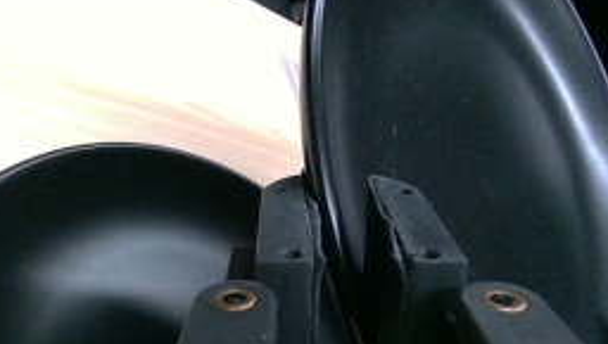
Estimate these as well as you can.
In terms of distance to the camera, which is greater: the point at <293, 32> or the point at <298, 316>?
the point at <293, 32>
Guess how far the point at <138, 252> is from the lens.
210 mm
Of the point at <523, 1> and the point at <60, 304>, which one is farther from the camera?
the point at <523, 1>
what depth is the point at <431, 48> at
192 mm
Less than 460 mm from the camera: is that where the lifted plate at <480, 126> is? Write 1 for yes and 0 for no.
1
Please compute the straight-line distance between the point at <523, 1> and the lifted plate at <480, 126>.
68 mm
